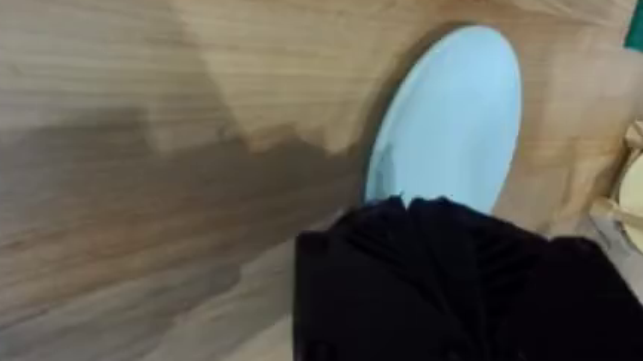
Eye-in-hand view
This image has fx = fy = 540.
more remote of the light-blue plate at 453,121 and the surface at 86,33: light-blue plate at 453,121
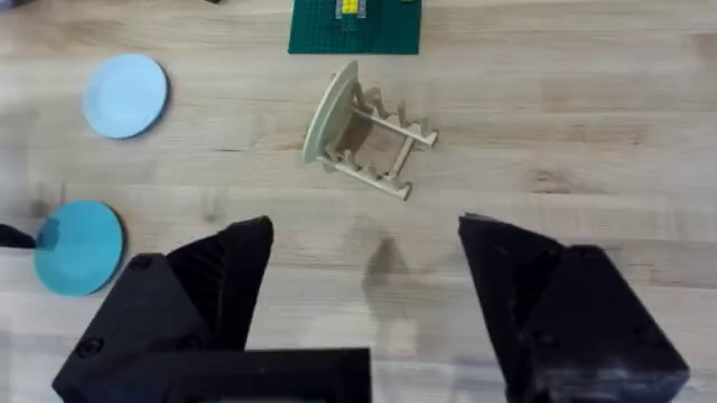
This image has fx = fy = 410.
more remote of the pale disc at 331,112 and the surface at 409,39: surface at 409,39
